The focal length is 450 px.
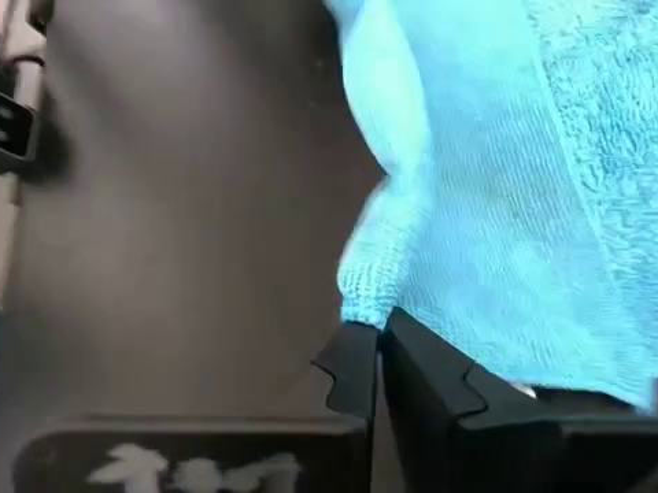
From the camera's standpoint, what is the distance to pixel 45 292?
263 mm

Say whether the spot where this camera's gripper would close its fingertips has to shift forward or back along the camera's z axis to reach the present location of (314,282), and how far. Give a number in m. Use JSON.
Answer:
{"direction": "forward", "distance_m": 0.089}

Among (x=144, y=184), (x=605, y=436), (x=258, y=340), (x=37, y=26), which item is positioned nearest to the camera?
(x=605, y=436)

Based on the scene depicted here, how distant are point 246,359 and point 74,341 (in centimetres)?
11.0

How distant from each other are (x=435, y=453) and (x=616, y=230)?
0.13m

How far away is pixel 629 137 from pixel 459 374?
143 millimetres

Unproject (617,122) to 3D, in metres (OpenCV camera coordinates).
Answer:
(0.109, -0.047, 0.164)

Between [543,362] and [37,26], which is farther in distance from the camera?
[37,26]

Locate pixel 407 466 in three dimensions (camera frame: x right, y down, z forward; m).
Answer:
(0.015, 0.041, 0.081)

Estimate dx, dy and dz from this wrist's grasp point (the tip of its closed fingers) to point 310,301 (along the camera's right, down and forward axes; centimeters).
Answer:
(-2.0, 0.6, 8.7)

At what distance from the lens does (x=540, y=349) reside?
0.15 meters

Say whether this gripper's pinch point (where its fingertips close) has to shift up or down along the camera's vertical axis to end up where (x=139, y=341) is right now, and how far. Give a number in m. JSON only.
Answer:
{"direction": "down", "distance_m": 0.030}

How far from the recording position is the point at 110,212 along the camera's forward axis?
26.3cm

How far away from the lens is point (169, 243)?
0.24 metres

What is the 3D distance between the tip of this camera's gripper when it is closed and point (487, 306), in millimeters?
67

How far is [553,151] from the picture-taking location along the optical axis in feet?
0.55

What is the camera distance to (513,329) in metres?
0.15

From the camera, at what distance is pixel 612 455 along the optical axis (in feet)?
0.11

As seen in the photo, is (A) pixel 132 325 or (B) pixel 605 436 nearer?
(B) pixel 605 436

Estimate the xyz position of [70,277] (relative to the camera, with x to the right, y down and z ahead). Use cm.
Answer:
(-15.1, 1.8, 25.9)

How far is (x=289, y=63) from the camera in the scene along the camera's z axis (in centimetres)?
24.8

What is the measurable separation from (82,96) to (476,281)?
29.8cm

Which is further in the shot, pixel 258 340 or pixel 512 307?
pixel 258 340

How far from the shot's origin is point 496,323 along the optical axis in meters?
0.15

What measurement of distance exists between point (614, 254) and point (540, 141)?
5.1cm

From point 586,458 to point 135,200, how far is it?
26.5cm

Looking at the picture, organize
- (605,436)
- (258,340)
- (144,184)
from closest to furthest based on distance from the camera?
(605,436) → (258,340) → (144,184)
